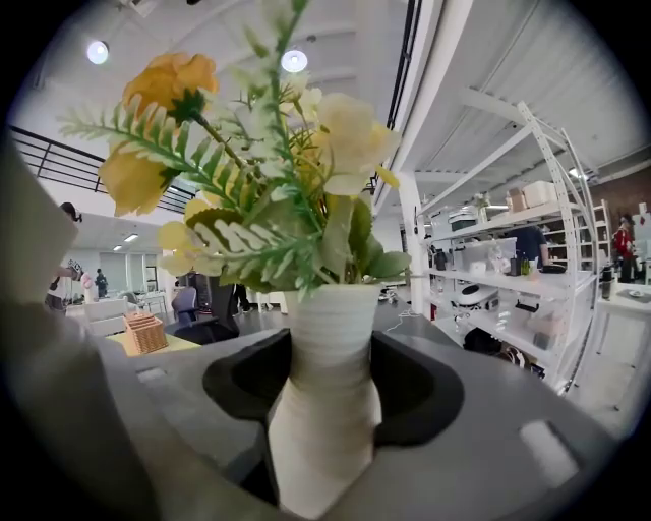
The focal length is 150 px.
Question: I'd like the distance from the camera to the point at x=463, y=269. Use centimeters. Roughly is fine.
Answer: The estimated depth of the point at x=463, y=269 from the camera is 131 cm.

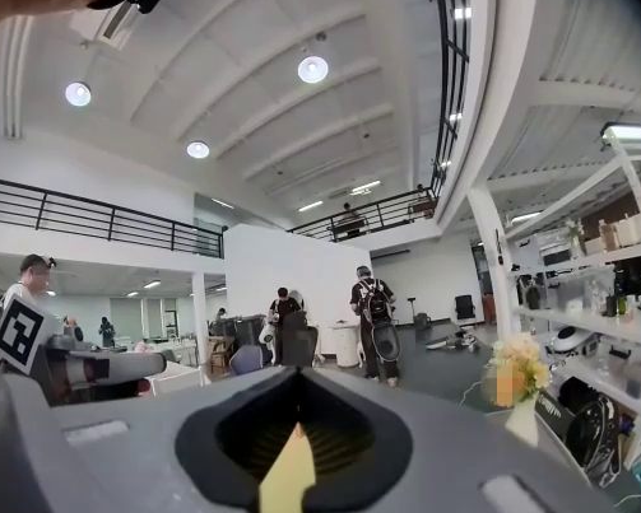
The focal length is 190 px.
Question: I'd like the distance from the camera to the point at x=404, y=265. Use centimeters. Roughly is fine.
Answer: The estimated depth of the point at x=404, y=265 from the camera is 572 cm.

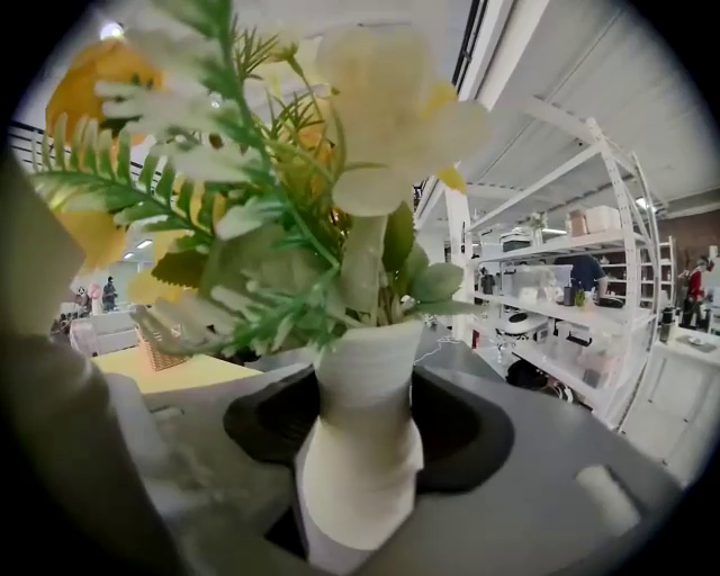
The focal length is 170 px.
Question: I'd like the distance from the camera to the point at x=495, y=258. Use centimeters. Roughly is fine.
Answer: The estimated depth of the point at x=495, y=258 from the camera is 143 cm.

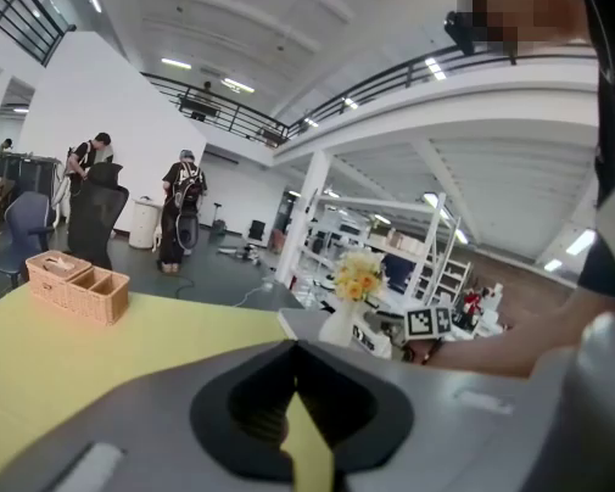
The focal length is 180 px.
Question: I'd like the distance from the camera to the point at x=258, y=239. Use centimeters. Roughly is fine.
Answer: The estimated depth of the point at x=258, y=239 from the camera is 627 cm.

